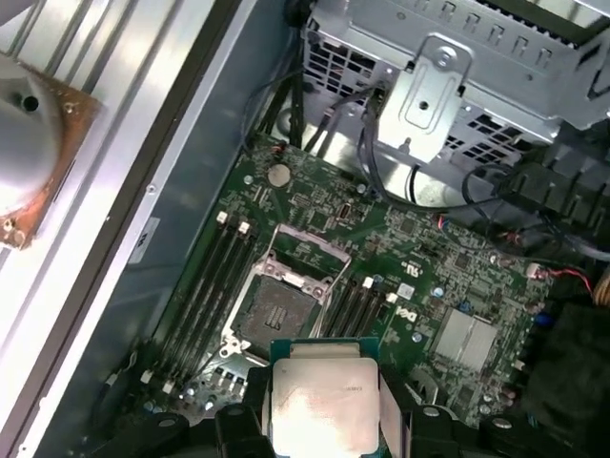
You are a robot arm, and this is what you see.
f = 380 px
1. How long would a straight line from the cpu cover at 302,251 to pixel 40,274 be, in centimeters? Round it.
About 25 centimeters.
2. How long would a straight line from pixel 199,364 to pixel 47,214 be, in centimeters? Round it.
About 20 centimeters.
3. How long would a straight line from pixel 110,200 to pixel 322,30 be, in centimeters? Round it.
About 24 centimeters.
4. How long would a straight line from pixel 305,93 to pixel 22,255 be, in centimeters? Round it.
About 31 centimeters.
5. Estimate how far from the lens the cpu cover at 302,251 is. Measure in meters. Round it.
About 0.34 meters.
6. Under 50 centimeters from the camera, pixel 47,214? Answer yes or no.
Yes.
